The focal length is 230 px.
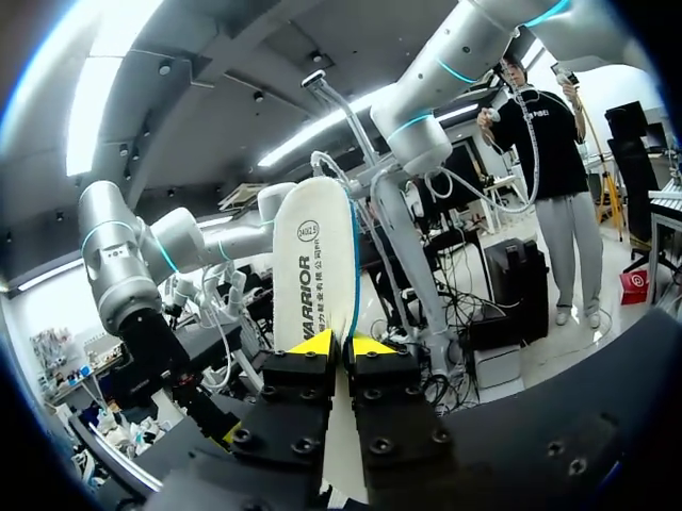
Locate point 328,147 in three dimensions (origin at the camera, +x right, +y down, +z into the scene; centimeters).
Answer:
(-33.8, -244.9, 497.5)

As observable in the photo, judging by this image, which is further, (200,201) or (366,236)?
(200,201)

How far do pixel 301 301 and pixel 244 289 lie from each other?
3001mm

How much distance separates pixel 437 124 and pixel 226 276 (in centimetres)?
174.1

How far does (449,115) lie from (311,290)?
263.84 inches

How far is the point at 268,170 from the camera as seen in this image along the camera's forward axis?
4.980m

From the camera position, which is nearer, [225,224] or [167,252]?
[167,252]

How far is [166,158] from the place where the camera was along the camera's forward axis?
2.690 meters

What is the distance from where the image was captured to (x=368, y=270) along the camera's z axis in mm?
1463

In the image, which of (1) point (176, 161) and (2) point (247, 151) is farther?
(2) point (247, 151)

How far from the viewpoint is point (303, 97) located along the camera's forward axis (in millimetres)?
3178

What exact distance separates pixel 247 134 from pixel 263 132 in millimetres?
331

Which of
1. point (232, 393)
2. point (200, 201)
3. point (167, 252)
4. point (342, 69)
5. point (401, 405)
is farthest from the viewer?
point (200, 201)

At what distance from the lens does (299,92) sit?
9.820 feet

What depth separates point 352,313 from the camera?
0.115 m

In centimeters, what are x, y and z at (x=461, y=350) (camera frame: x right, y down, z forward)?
(63.2, 53.6, 99.2)

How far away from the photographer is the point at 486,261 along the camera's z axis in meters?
1.249

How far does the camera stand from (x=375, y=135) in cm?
482.3

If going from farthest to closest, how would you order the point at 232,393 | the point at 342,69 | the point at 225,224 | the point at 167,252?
the point at 225,224, the point at 342,69, the point at 232,393, the point at 167,252

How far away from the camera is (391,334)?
1.239 metres

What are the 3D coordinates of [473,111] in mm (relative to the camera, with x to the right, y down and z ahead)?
(3750, -3994, 4750)

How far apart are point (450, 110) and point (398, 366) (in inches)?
262.73

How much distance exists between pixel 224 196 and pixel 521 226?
633.7cm
